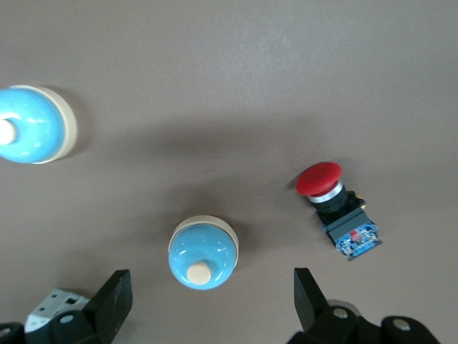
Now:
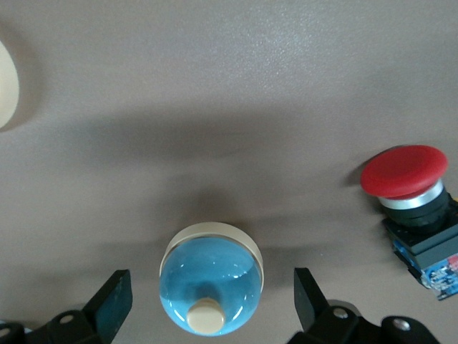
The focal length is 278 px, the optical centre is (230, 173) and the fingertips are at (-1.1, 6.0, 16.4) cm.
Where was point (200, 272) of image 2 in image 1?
[195, 246]
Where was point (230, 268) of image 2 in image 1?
[215, 244]
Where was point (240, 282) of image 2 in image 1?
[221, 253]
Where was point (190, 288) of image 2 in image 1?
[189, 256]
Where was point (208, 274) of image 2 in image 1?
[200, 247]
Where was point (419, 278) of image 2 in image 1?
[335, 247]
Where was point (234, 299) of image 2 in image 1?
[217, 263]
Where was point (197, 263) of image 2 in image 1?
[193, 241]
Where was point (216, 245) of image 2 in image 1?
[206, 229]
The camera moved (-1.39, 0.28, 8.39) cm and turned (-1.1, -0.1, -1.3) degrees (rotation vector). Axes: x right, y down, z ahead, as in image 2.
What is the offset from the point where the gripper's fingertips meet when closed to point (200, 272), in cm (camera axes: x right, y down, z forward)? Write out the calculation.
Same point in image 1: (195, 246)
Lens distortion: small
Corrected for the turn = (195, 246) rotated by (1.1, 0.1, 1.3) degrees = (194, 240)
Parallax in y = 240 − 272 = -32 px
Pixels from centre = 240 − 173 = 67 px
Depth = (focal length × move down − pixels from centre × move ahead) ÷ parallax = (278 × 0.28 − 67 × 8.39) ÷ (-32) = (77.84 − 562.13) ÷ (-32) = -484.29 ÷ (-32) = 15.1 cm
Right of the camera = (x − centre x) × depth ÷ focal length = (200 − 230) × 15.1 ÷ 278 = -1.6 cm
Down from the camera = (y − centre y) × depth ÷ focal length = (272 − 173) × 15.1 ÷ 278 = 5.4 cm
From the fingertips = (right, down, depth) − fingertips = (-1.6, 5.4, 15.1) − (-1.1, 6.0, 16.4) = (-0.5, -0.6, -1.3) cm
Would the fingertips close on that exact spot? yes
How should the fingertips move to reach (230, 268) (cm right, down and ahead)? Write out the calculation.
Same point in image 1: (215, 244)
Lens distortion: small
Corrected for the turn = (215, 244) rotated by (1.1, 0.1, 1.3) degrees = (214, 238)
Parallax in y = 238 − 268 = -30 px
Pixels from centre = 238 − 173 = 65 px
Depth = (focal length × move down − pixels from centre × move ahead) ÷ parallax = (278 × 0.28 − 65 × 8.39) ÷ (-30) = (77.84 − 545.35) ÷ (-30) = -467.51 ÷ (-30) = 15.6 cm
Right of the camera = (x − centre x) × depth ÷ focal length = (230 − 230) × 15.6 ÷ 278 = 0.0 cm
Down from the camera = (y − centre y) × depth ÷ focal length = (268 − 173) × 15.6 ÷ 278 = 5.3 cm
From the fingertips = (right, down, depth) − fingertips = (0.0, 5.3, 15.6) − (-1.1, 6.0, 16.4) = (1.1, -0.7, -0.8) cm
Would the fingertips close on that exact spot? yes
